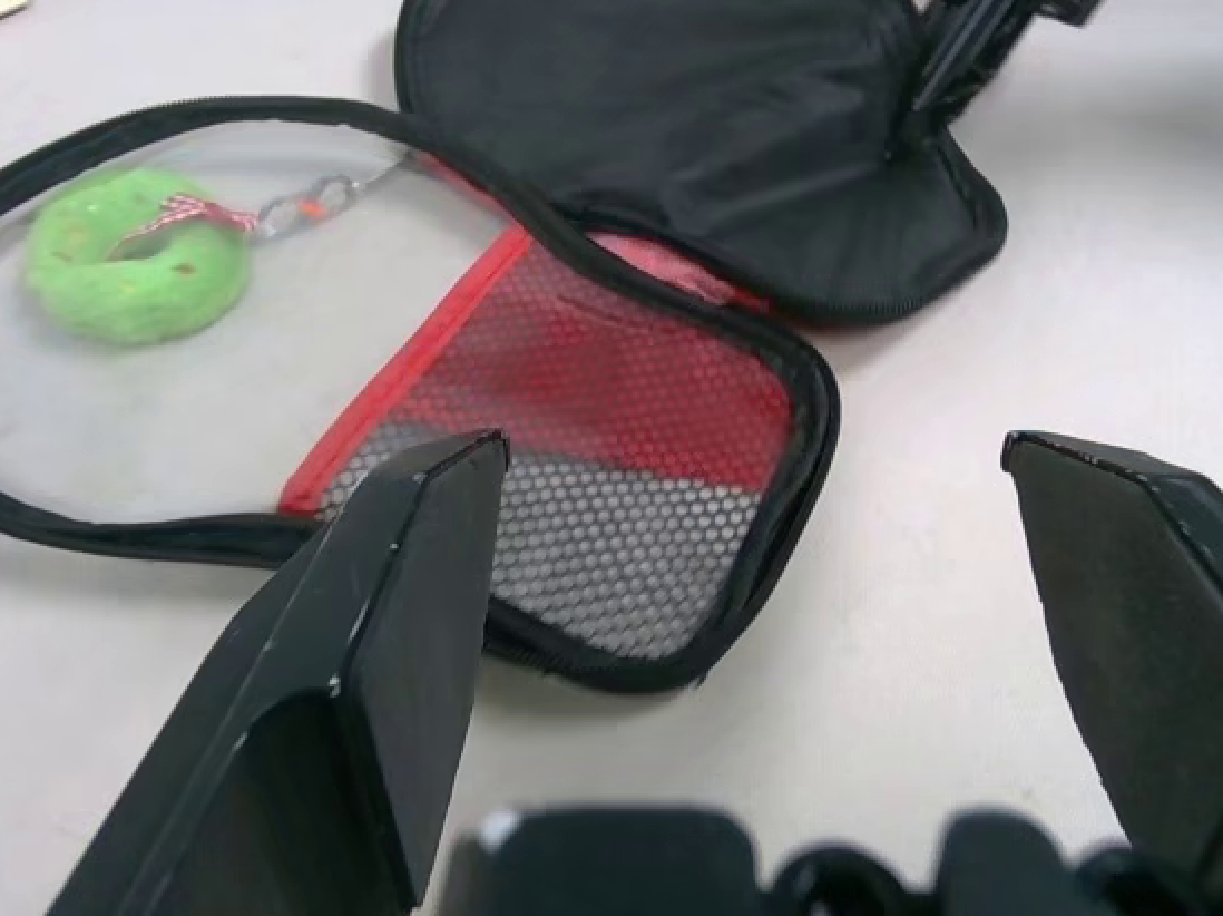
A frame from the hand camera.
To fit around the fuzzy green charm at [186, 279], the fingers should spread 7.2 cm.
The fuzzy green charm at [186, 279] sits 27.6 cm from the camera.
